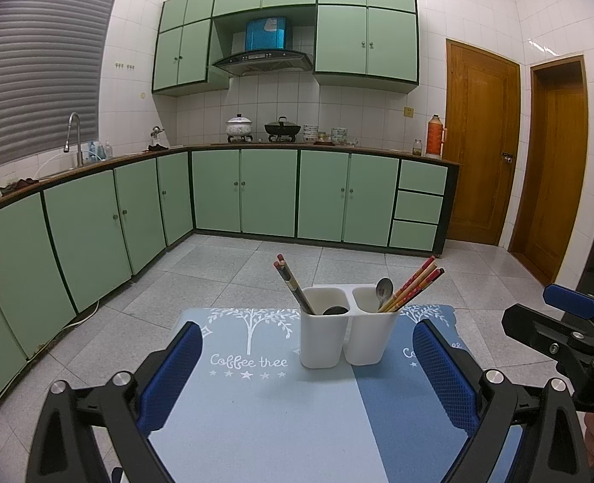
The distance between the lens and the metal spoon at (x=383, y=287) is 15.9 inches.
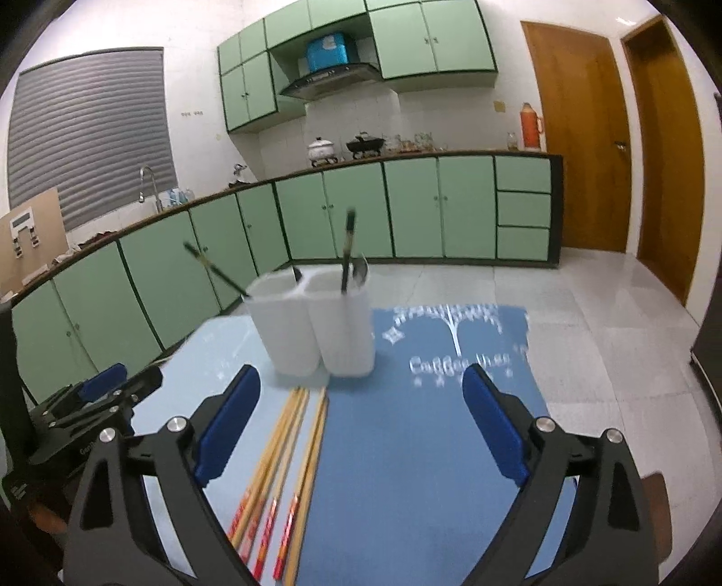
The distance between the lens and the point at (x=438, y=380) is 12.2 inches.
